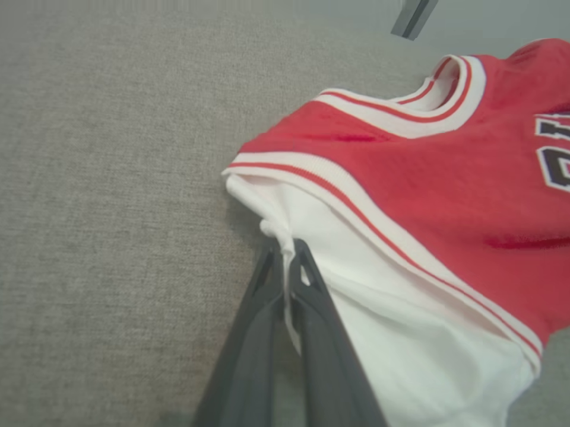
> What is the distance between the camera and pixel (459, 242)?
Depth: 0.132 meters.
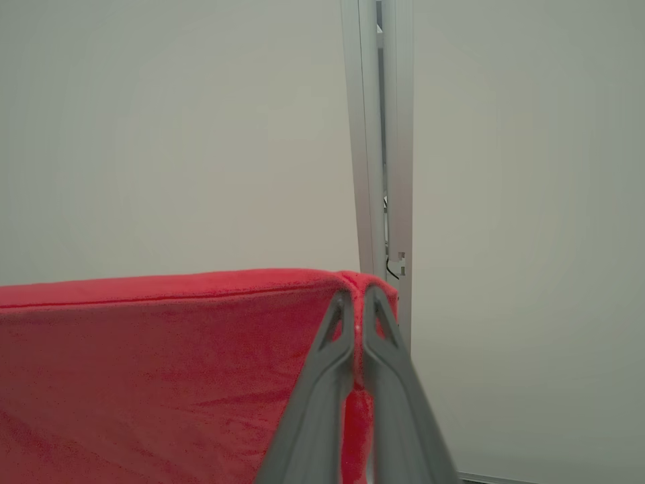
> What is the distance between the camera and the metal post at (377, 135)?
Depth: 0.327 meters.
